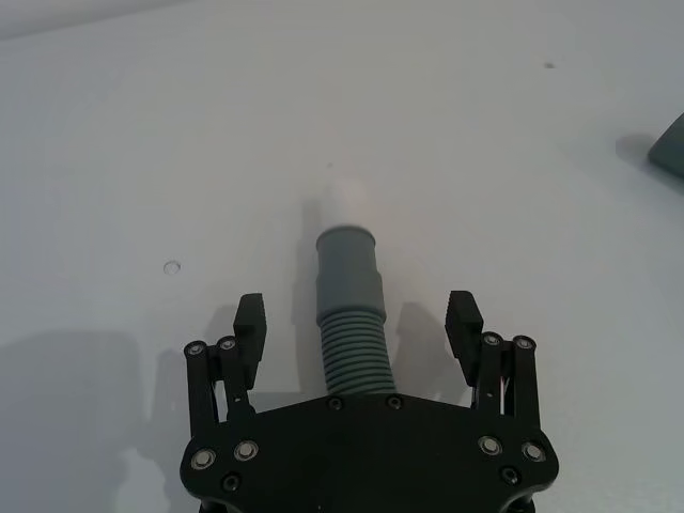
**Question:** checking depth order, the surface at column 627, row 197 or the plug-tipped hose @ column 354, row 341 nearer the camera? Answer in JSON.
**Answer:** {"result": "plug-tipped hose @ column 354, row 341"}

**Question:** Quick check: how far is the plug-tipped hose @ column 354, row 341 from the surface at column 523, row 185, in m? Round it. Answer in JSON.
**Answer:** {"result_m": 0.12}

**Question:** How far would I have to move to get from the surface at column 627, row 197 to the surface at column 199, row 148 in a straight line, in m? Round it. Answer in JSON.
**Answer:** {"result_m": 0.23}

